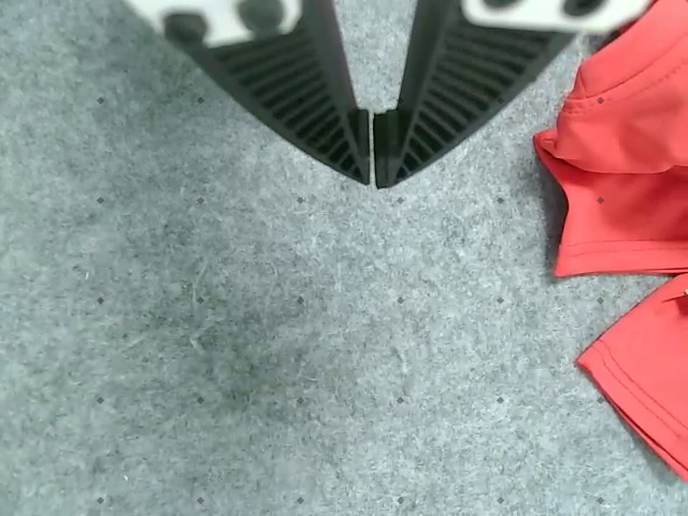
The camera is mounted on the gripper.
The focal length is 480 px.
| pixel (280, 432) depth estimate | 0.255 m |
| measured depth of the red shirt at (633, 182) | 0.268 m |
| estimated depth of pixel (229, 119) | 0.253 m |
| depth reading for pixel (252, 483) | 0.253 m |
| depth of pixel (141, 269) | 0.247 m |
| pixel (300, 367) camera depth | 0.256 m |
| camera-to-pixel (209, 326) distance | 0.251 m |
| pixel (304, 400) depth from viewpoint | 0.256 m |
